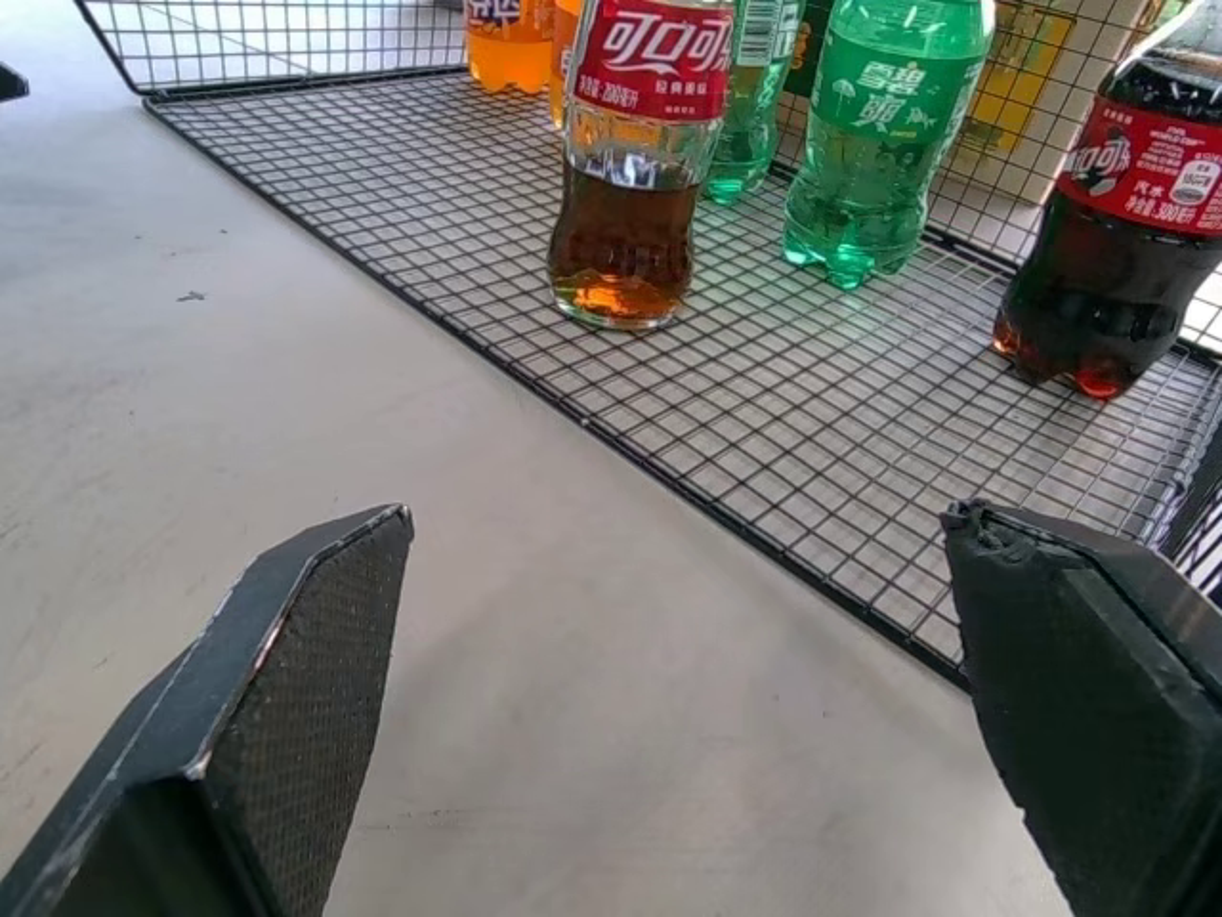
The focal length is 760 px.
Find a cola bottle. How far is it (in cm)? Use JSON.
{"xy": [652, 58], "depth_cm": 23.0}
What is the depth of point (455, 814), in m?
0.14
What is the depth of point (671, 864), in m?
0.14
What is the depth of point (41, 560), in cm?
16.5
